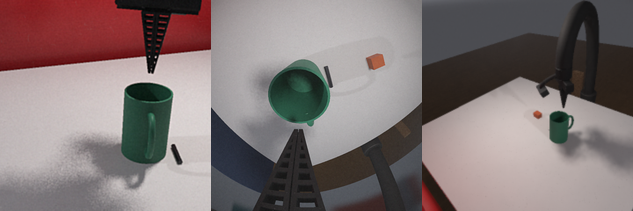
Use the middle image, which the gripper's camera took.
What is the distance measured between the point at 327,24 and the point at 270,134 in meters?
0.341

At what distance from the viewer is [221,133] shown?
1.177 feet

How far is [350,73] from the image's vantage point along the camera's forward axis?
0.225m

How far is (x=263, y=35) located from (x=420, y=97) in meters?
0.569

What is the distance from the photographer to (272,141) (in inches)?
12.62

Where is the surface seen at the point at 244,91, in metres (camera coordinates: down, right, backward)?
(-0.038, -0.189, -0.226)

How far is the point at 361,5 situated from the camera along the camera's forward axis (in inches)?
5.53

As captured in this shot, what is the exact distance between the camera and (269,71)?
20.9cm

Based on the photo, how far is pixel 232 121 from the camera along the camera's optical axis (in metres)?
0.271

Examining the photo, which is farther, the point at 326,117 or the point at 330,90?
the point at 326,117

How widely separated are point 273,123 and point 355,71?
26.4cm

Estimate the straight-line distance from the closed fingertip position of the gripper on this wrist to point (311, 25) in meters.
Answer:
0.201

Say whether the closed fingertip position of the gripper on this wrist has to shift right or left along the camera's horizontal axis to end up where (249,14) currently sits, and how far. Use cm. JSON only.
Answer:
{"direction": "left", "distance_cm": 13.0}

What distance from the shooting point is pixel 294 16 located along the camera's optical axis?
0.504 feet

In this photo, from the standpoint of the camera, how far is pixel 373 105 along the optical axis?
0.896ft

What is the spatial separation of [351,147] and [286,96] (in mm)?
318

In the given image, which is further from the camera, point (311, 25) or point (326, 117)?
point (326, 117)

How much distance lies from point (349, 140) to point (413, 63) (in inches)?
13.64

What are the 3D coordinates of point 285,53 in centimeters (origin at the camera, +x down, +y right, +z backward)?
(-11.1, -6.4, -19.4)

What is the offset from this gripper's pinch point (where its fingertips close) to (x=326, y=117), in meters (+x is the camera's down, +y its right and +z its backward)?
(0.009, 0.044, -0.183)

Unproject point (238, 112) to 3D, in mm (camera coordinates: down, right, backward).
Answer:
(23, -242, -256)

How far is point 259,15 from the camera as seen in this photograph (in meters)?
0.140

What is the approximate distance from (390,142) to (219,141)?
292.1 cm
